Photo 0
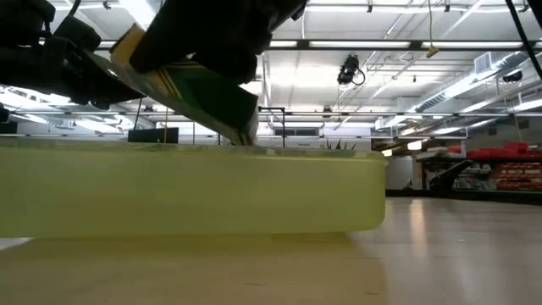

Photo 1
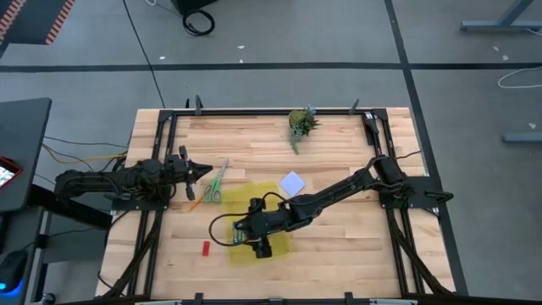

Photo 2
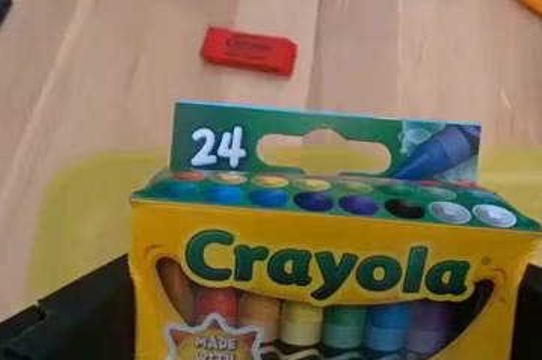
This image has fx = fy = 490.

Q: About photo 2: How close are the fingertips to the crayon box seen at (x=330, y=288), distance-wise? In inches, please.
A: 0.8
